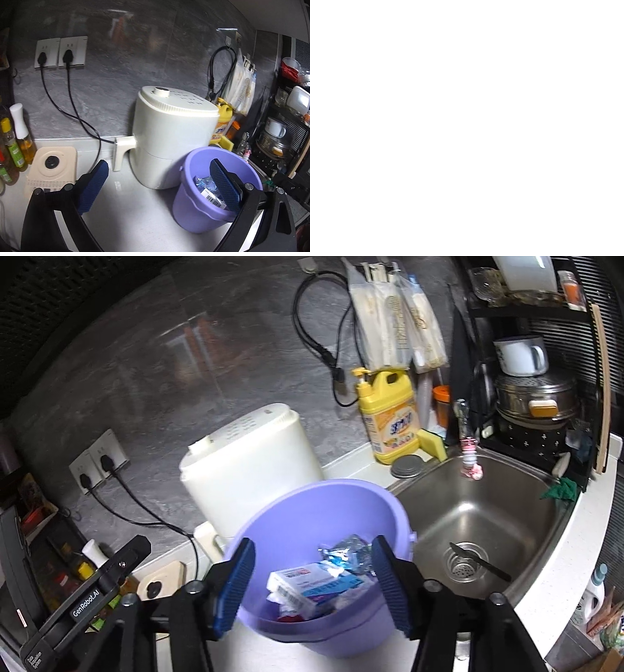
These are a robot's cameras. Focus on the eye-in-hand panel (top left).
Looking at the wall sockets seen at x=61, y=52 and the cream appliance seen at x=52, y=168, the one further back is the cream appliance.
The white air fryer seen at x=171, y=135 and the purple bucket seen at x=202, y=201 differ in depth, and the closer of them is the purple bucket.
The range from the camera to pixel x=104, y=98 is 0.385 m.
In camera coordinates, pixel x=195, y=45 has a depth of 0.405 m.
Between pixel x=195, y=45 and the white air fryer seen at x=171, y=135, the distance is 0.380 m.
